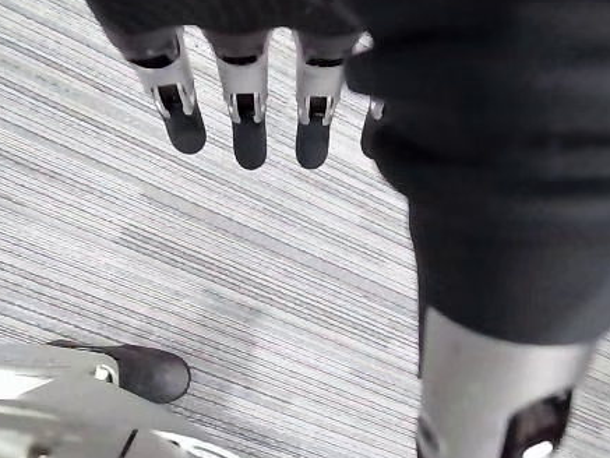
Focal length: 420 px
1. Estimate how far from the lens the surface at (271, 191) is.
0.627 m.
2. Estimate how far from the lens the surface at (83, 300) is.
0.525 m.
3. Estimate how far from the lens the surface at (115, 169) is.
0.568 m.
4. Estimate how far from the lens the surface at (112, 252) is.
0.546 m.
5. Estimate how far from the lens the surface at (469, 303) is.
0.068 m.
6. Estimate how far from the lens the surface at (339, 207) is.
0.653 m.
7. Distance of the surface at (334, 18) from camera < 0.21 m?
Yes.
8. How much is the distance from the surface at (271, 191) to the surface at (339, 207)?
0.108 m.
